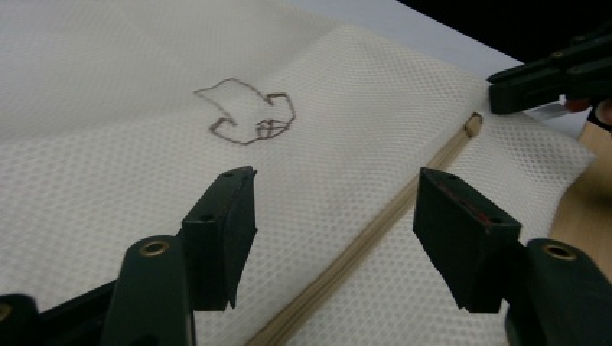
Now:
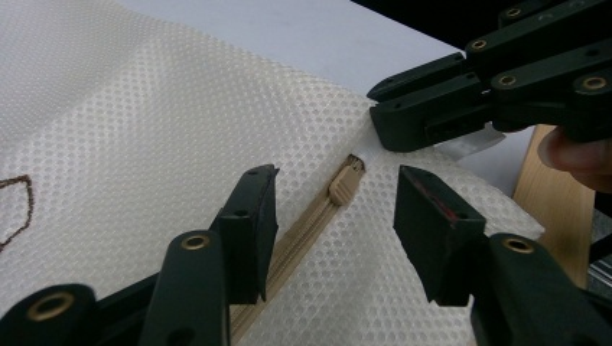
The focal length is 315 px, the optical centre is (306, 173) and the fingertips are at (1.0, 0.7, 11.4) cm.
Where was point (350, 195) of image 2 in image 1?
[476, 133]
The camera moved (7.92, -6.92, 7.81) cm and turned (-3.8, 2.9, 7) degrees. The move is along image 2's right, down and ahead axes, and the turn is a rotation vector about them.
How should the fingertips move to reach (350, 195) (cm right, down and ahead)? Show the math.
Same point in image 1: (476, 133)
Lens distortion: small
Corrected for the turn = (476, 133) rotated by (3.8, -2.9, -7) degrees = (451, 94)
Shift in x = 451 - 350 = 101 px
Pixels from centre = 451 - 306 = 145 px
Depth = (focal length * move right - pixels from centre * move ahead) / shift = (315 * 7.92 - 145 * 7.81) / 101 = (2494.8 - 1132.45) / 101 = 1362.35 / 101 = 13.5 cm
Right of the camera = (x - centre x) * depth / focal length = (350 - 306) * 13.5 / 315 = 1.9 cm
Down from the camera = (y - centre y) * depth / focal length = (195 - 173) * 13.5 / 315 = 0.9 cm
From the fingertips = (right, down, depth) - fingertips = (1.9, 0.9, 13.5) - (1.0, 0.7, 11.4) = (0.9, 0.2, 2.1) cm
Would closing now pinch that exact spot? no
